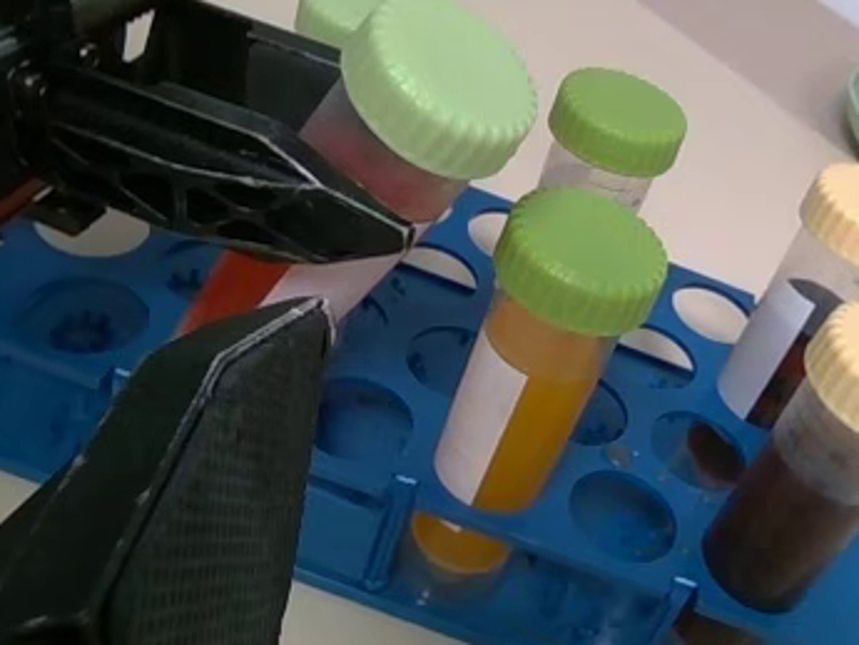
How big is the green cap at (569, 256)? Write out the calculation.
True span: about 3.3 cm
Endpoints: (507, 228), (659, 296)
Span in pixels = sqrt((659 - 507)^2 + (296 - 228)^2) = 167 px
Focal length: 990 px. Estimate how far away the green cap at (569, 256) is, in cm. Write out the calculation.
Depth = focal length * true span / span in pixels = 990 * 3.3 / 167 = 19.6 cm
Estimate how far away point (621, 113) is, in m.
0.247
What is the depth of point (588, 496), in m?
0.249
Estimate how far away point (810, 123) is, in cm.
57.1
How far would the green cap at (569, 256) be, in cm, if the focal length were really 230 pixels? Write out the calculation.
Depth = focal length * true span / span in pixels = 230 * 3.3 / 167 = 4.5 cm
